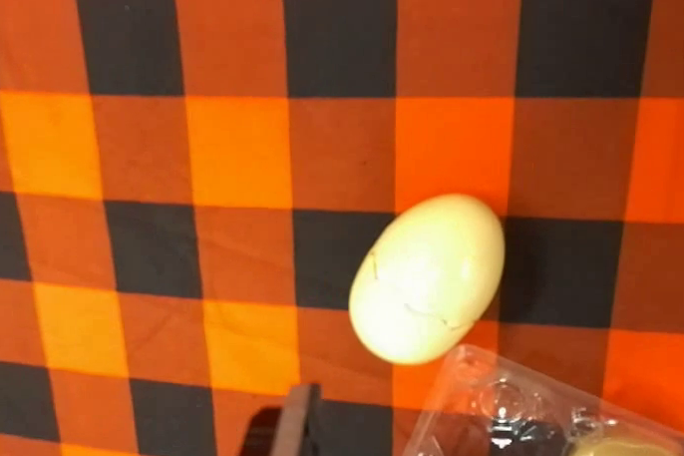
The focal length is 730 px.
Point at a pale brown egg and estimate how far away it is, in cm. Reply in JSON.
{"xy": [426, 279], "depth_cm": 23.4}
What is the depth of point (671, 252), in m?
0.256
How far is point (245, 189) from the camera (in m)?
0.286
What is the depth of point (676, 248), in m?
0.255
